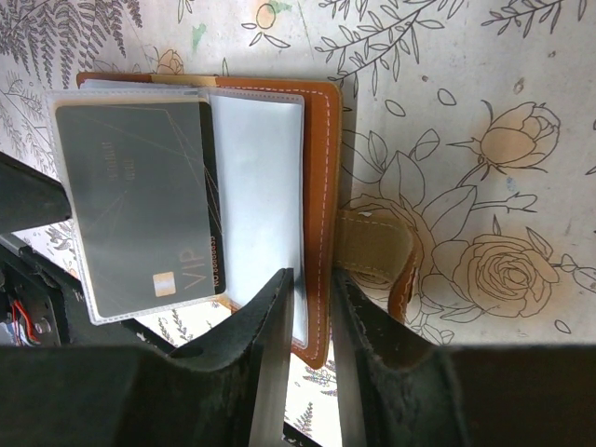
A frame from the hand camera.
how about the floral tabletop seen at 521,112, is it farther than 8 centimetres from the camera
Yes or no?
Yes

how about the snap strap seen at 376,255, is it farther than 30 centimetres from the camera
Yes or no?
No

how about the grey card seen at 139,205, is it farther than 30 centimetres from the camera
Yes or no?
No

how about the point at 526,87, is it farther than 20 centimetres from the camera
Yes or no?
No

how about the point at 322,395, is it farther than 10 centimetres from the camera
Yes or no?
Yes

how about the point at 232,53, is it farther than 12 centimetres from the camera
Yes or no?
Yes

